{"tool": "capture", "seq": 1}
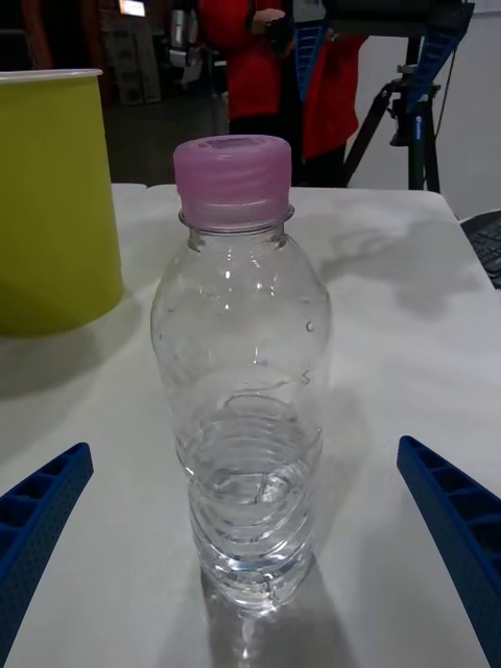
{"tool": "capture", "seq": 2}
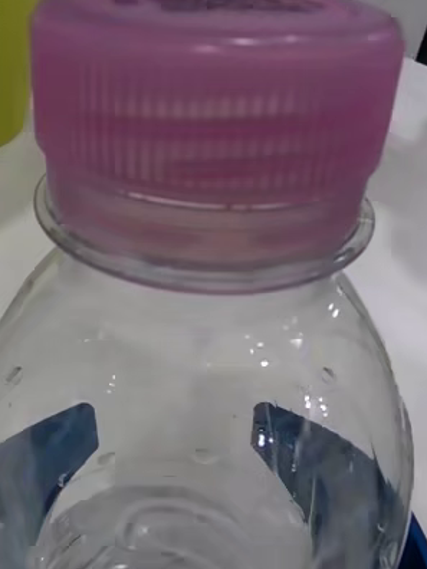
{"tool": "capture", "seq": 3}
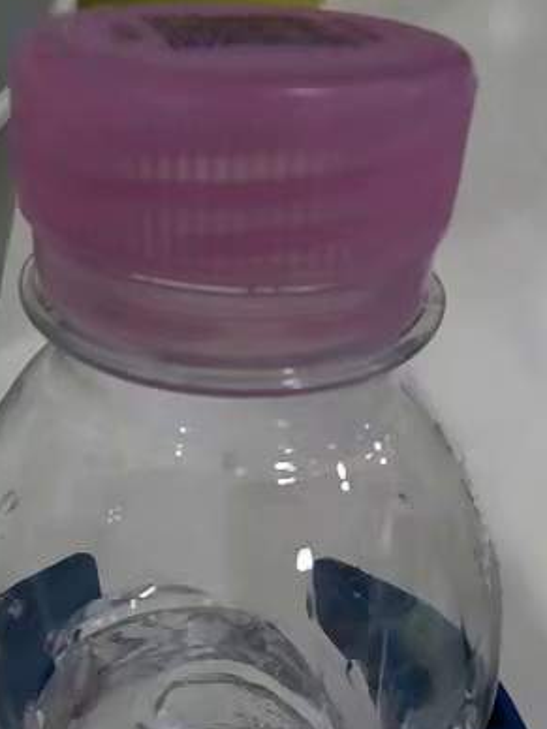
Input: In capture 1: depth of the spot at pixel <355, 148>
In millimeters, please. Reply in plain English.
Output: It's roughly 1243 millimeters from the lens.
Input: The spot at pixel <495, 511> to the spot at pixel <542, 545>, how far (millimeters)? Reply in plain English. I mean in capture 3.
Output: I get 35 millimeters.
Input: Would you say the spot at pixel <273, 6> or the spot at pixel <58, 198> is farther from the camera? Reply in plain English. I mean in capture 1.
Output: the spot at pixel <273, 6>
